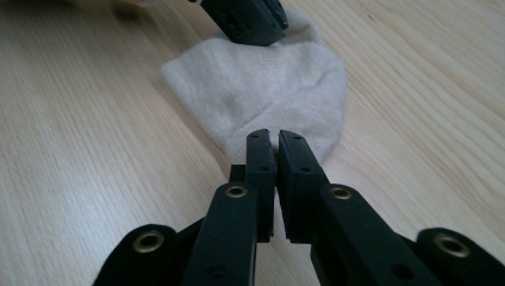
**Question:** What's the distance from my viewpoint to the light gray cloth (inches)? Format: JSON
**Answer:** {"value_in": 5.5}

